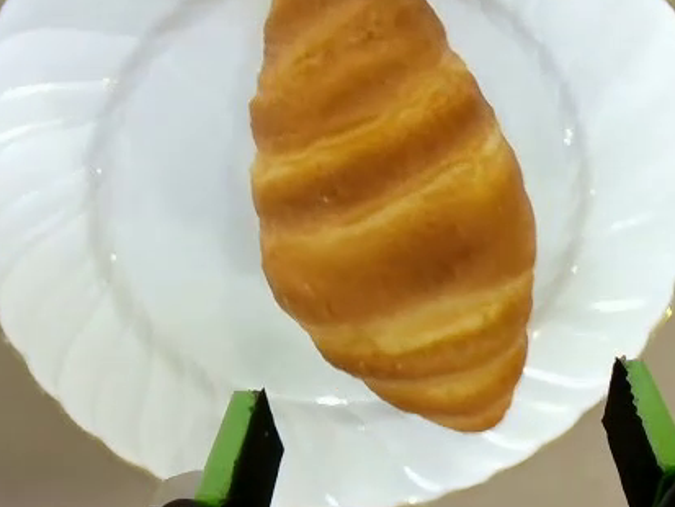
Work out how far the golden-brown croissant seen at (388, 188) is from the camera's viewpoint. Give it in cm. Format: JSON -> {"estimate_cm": 12.5}
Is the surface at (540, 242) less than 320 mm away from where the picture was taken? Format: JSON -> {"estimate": true}
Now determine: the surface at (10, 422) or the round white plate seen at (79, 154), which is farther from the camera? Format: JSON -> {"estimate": "surface at (10, 422)"}
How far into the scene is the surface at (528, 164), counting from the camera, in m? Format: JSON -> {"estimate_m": 0.163}
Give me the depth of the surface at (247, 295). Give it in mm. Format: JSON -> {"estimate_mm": 177}
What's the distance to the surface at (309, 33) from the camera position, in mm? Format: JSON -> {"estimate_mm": 124}
